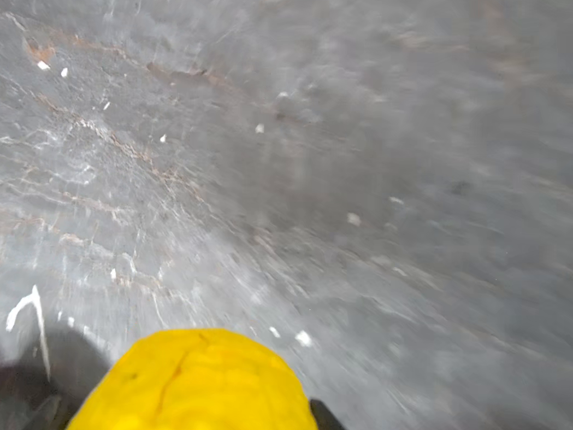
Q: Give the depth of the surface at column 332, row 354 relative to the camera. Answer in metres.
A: 0.213 metres
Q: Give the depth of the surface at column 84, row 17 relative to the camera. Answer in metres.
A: 0.192 metres
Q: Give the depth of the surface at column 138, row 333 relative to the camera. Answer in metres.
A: 0.189 metres
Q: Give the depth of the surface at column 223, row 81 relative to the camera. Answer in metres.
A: 0.210 metres
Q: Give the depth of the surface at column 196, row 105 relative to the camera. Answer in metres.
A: 0.205 metres
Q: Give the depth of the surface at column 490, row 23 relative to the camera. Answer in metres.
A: 0.250 metres
